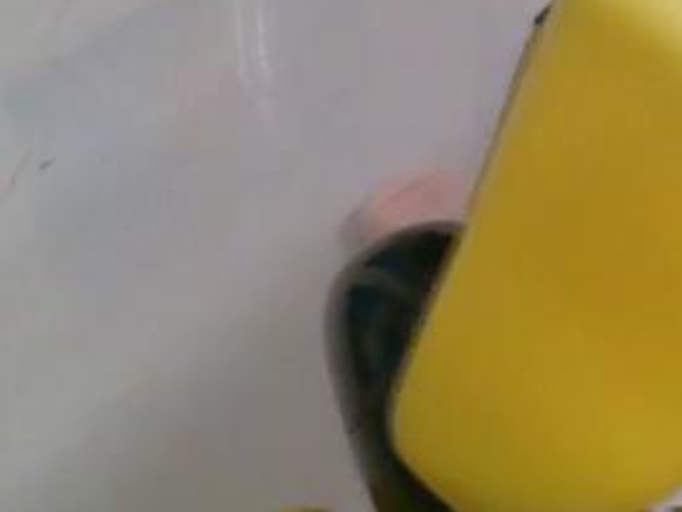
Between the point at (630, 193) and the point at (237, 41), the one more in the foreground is the point at (630, 193).
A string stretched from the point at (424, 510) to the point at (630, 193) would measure thirty-five millimetres.
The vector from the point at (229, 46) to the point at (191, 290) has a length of one hundred ninety-eight millimetres.
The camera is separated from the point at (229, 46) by five hundred forty-seven millimetres.
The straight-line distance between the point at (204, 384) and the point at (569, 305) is three hundred one millimetres.
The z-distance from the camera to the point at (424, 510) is eighty-two millimetres.
